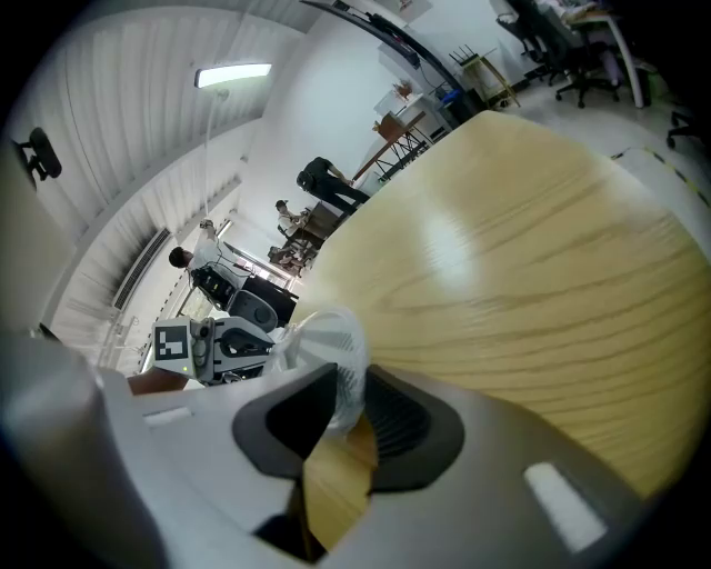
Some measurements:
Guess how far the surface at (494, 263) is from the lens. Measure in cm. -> About 10.4 cm.
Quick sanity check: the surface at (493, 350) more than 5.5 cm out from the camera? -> Yes
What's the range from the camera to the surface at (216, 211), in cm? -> 361.7 cm.
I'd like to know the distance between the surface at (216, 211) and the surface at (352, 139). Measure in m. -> They're about 3.936 m apart.
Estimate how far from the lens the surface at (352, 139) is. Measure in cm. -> Estimated at 257.6 cm.
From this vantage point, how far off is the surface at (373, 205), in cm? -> Somewhere near 39.0 cm.
